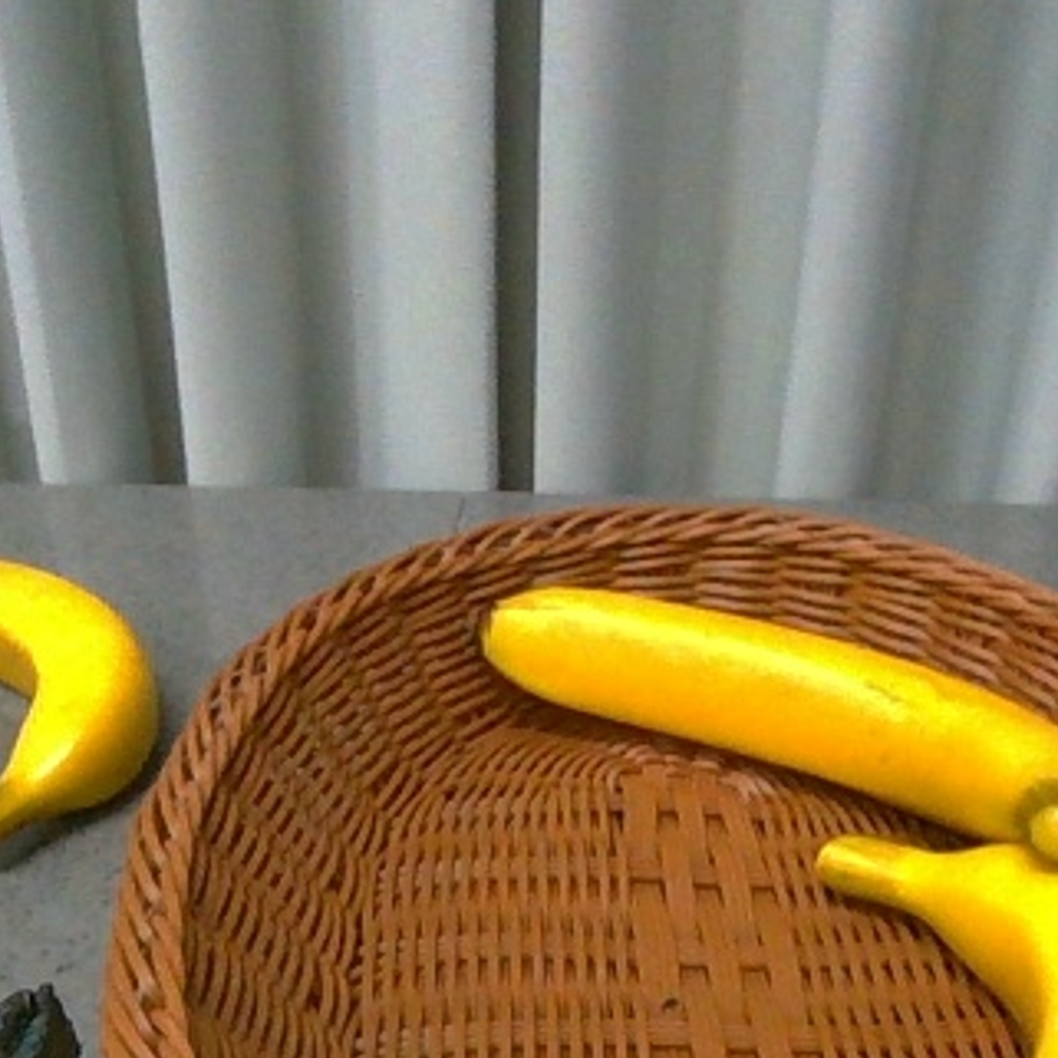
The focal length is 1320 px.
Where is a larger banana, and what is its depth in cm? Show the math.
Pixel: (855, 716)
Edges: (782, 764), (822, 638)
Span in the image = √((822 - 782)² + (764 - 638)²) = 132 px
Real span ≈ 3.8 cm
Depth = focal length × real span / span in the image = 1320 × 3.8 / 132 = 38.0 cm
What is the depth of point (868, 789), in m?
0.365
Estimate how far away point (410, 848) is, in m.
0.363
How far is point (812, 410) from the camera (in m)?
0.624
